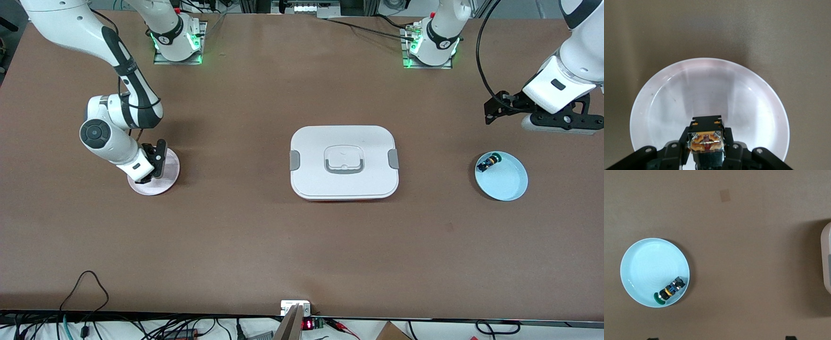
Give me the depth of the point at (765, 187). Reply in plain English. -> Maybe 52.8 centimeters.
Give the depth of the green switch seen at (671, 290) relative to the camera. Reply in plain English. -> About 54.7 centimeters from the camera.
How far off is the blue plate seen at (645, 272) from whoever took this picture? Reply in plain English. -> 59.2 centimeters from the camera.
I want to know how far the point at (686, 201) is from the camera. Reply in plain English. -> Its depth is about 56.0 centimeters.
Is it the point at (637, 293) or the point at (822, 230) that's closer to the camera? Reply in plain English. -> The point at (822, 230).
